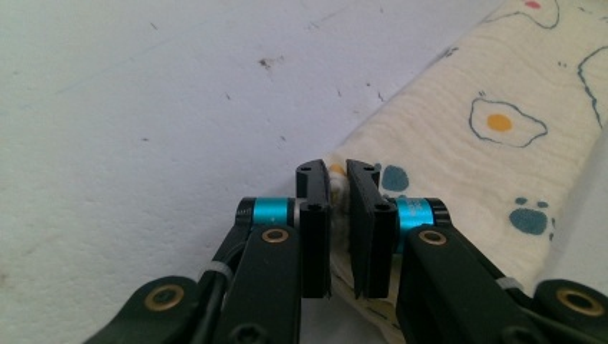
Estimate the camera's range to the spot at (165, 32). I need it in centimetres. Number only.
15.2
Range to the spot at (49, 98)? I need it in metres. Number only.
0.126
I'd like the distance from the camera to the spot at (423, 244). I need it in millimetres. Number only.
69
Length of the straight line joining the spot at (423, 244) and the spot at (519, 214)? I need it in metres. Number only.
0.067
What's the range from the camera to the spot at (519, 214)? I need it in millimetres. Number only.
111
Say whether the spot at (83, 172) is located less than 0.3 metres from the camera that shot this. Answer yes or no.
Yes
